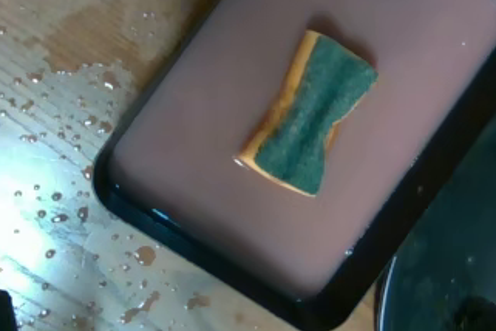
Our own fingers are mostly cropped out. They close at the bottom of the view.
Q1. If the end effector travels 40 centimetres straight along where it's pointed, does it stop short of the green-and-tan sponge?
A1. no

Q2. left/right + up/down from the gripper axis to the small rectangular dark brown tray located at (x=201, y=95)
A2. Move the gripper 2.0 centimetres to the left and 4.1 centimetres down.

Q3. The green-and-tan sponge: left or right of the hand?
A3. For the green-and-tan sponge, it's right.

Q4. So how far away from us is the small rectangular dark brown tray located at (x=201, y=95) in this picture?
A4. I'd estimate 31.6 centimetres.

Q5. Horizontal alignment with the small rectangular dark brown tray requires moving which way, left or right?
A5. Left!

